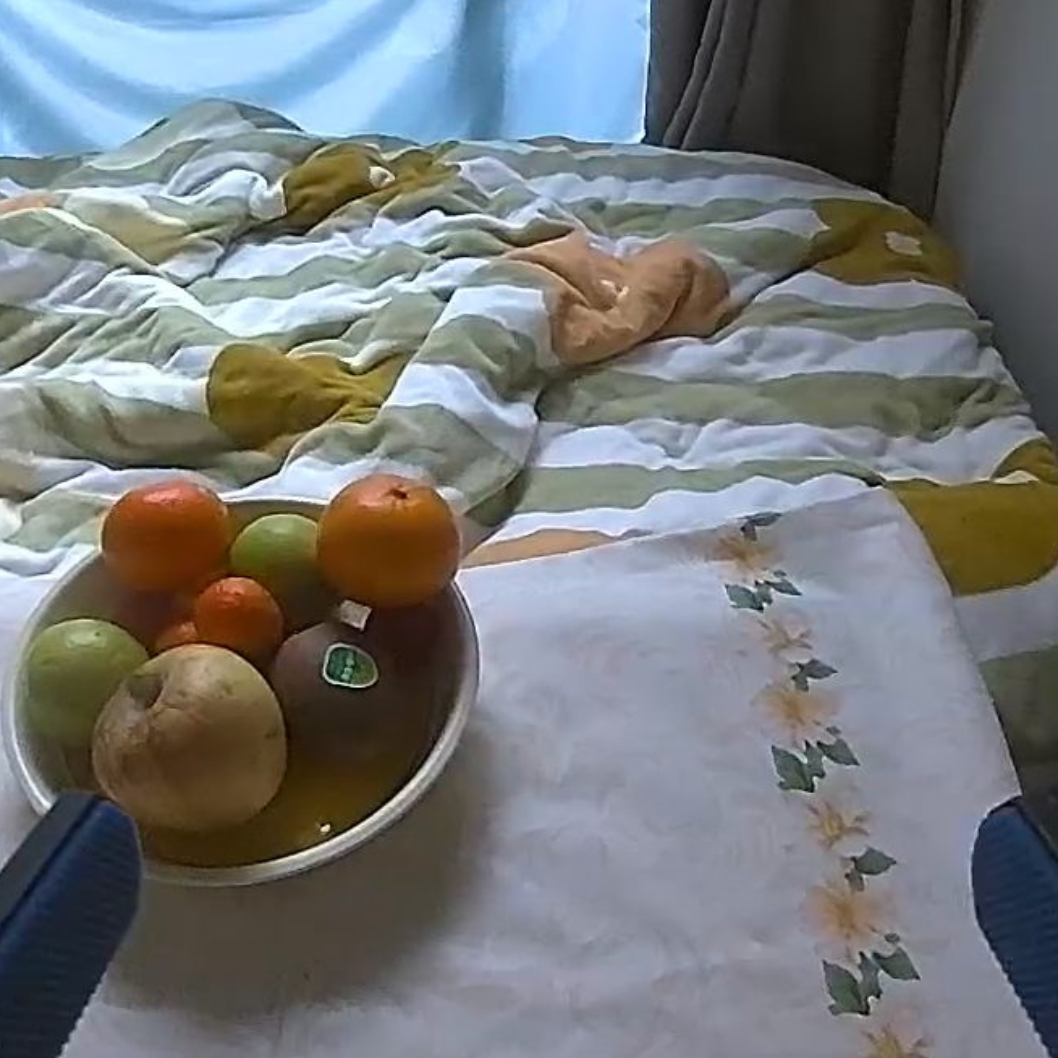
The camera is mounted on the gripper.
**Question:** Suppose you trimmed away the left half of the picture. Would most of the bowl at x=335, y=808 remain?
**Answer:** No.

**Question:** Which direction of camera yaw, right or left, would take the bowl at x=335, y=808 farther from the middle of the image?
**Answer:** Right.

